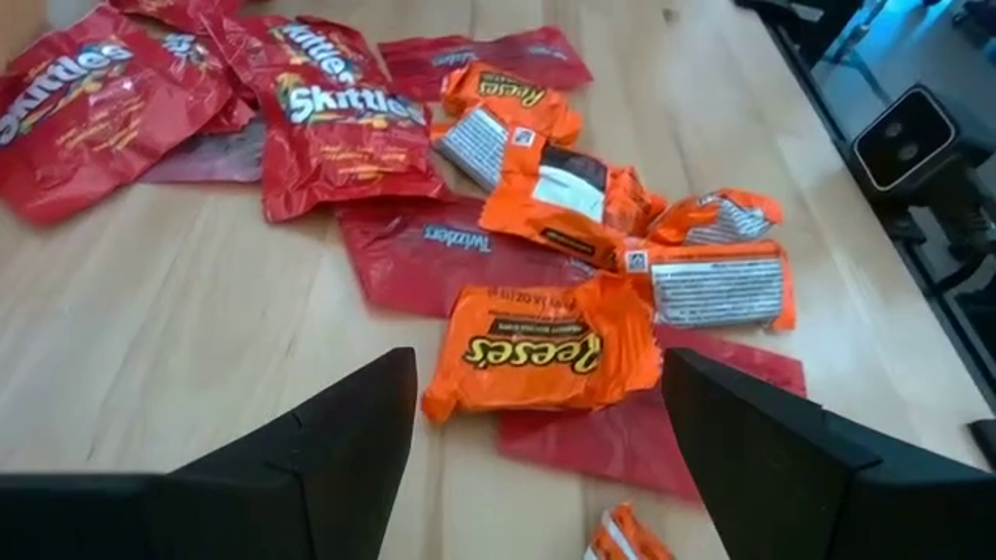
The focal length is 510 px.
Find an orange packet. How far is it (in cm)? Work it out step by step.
Position in the image: (548, 347)
Edge pixels: (441, 356), (653, 336)
Size in pixels = sqrt((653 - 441)**2 + (356 - 336)**2) = 213 px
Actual size ~ 6.4 cm
Distance from the camera = focal length * actual size / size in pixels = 510 * 6.4 / 213 = 15.3 cm
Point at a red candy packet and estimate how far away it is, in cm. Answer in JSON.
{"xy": [534, 53], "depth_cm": 28.7}
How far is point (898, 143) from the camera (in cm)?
26.7
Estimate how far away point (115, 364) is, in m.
0.148
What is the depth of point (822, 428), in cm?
6.8
